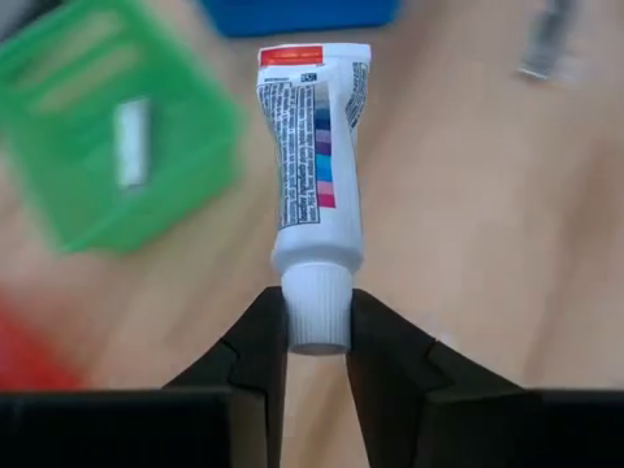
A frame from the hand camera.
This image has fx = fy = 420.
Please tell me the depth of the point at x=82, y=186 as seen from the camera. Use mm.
264mm
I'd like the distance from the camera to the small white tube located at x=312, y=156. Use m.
0.107m
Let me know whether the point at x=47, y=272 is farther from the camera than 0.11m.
yes
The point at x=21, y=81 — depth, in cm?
25.3cm
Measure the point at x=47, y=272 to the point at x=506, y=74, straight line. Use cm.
31.2cm
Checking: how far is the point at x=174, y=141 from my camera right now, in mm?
271mm
